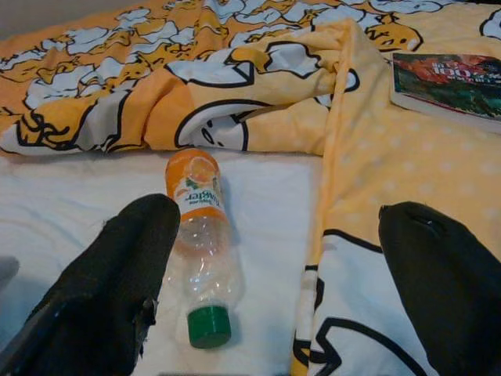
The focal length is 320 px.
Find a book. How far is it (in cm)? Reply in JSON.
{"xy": [456, 88], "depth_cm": 37.0}
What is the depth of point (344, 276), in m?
0.236
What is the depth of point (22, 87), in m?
0.607
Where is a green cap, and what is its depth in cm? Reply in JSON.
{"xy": [209, 329], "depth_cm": 21.0}
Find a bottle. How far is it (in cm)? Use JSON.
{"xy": [211, 283], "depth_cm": 26.1}
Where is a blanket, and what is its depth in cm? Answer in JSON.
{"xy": [237, 74], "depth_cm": 35.6}
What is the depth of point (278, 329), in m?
0.233
